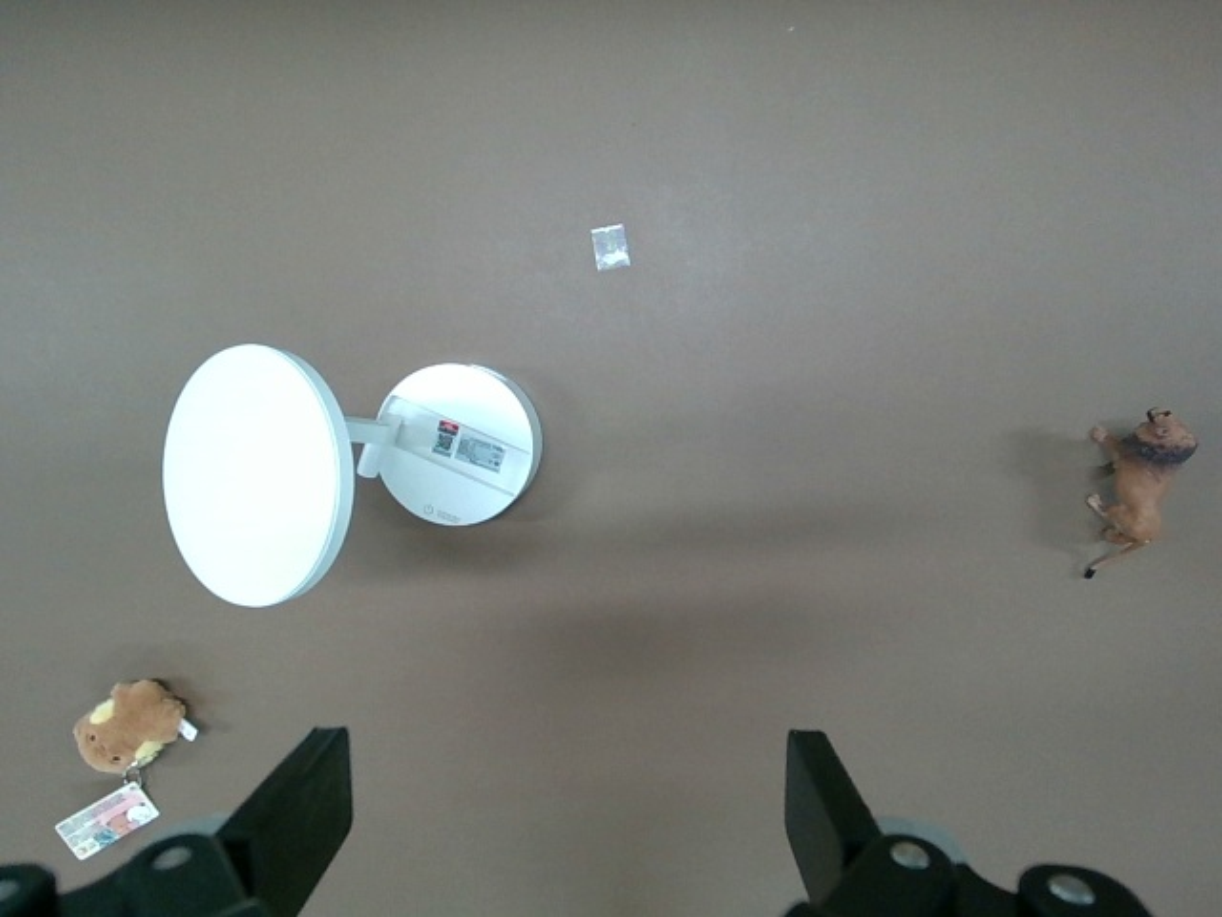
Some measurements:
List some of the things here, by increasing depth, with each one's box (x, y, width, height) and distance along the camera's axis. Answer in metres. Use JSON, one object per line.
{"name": "lion figurine", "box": [1085, 409, 112, 170], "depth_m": 0.493}
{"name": "brown plush keychain", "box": [73, 680, 122, 94], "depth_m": 0.578}

